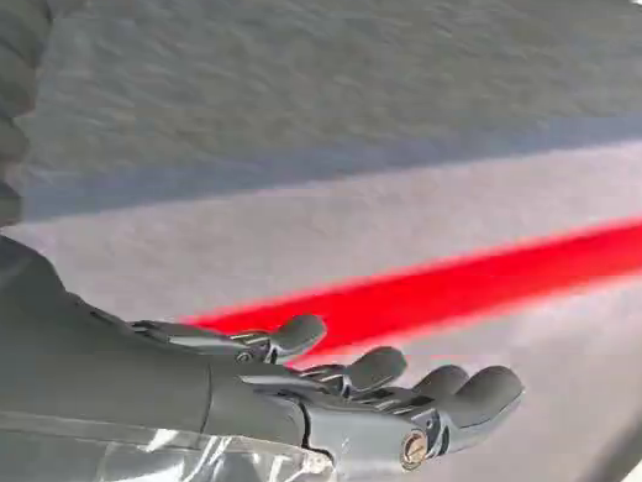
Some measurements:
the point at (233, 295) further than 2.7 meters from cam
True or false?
False.
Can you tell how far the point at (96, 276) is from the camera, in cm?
144.2 centimeters.
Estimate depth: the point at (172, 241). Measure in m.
1.427 meters.
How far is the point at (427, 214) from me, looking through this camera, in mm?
1564 millimeters.
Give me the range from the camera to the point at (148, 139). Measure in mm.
1228 millimeters.
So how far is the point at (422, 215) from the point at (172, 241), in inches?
27.6 inches.
